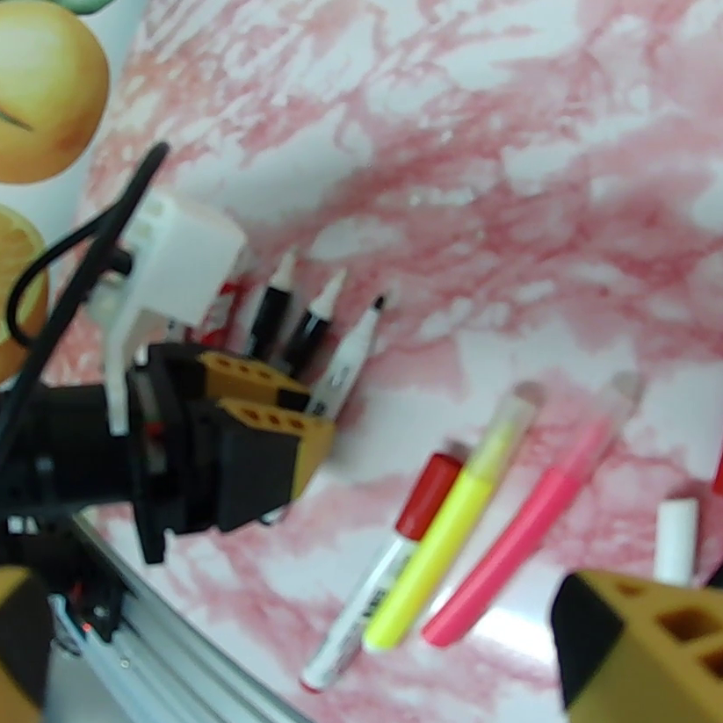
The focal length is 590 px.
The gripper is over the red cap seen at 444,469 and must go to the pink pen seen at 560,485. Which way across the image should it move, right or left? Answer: right
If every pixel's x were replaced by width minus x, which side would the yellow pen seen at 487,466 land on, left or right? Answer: left
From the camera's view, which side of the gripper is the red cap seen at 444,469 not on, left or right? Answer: left
